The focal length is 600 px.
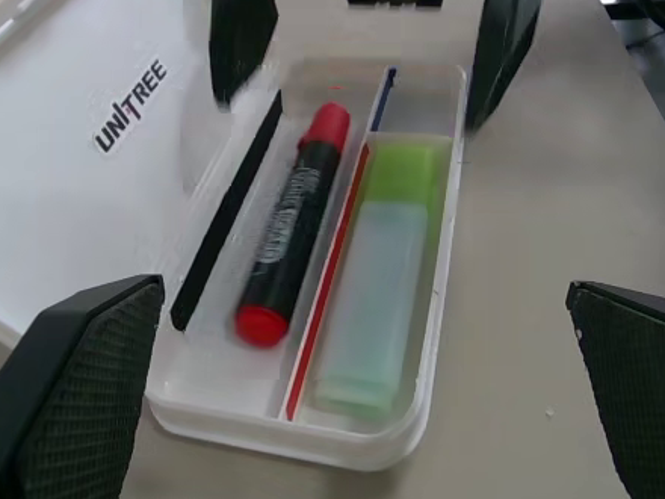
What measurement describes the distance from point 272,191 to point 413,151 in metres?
0.059

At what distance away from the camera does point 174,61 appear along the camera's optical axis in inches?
8.53

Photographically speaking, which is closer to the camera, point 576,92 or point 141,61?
point 141,61

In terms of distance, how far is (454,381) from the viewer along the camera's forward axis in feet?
0.603

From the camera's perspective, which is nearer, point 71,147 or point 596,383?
point 596,383

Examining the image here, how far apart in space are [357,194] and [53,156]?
0.359 ft

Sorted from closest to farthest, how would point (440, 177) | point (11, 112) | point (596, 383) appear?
point (596, 383) → point (11, 112) → point (440, 177)

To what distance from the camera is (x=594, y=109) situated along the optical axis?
0.282 meters

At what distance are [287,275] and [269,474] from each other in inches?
2.76

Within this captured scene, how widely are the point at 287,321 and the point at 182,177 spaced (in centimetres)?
6.4

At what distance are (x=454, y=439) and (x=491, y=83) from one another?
0.325 feet

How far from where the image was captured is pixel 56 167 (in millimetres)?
172

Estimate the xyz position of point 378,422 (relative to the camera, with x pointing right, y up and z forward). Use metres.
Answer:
(0.014, -0.052, 0.179)

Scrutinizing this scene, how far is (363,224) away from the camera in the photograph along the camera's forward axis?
22.3cm

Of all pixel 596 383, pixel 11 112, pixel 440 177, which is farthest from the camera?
pixel 440 177

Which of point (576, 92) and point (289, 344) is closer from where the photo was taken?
point (289, 344)

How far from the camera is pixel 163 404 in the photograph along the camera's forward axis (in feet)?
0.586

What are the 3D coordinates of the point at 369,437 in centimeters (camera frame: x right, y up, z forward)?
(1.0, -5.3, 16.7)

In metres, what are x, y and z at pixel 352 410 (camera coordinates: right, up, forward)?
(0.006, -0.049, 0.180)

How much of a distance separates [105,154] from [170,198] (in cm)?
2.8

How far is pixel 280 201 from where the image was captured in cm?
23.8

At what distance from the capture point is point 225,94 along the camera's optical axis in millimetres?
201

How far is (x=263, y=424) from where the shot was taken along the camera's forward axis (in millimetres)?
171
